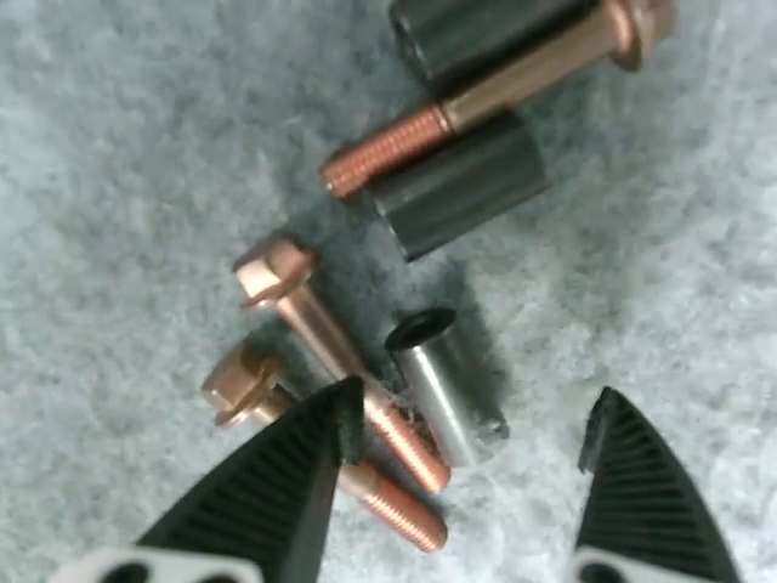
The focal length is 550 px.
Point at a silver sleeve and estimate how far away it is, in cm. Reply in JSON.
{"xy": [452, 395], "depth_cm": 12.1}
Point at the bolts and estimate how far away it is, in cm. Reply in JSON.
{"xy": [322, 328], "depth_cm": 12.2}
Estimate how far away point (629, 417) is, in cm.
10.9
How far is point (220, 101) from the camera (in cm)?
11.2
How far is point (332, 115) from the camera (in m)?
0.115
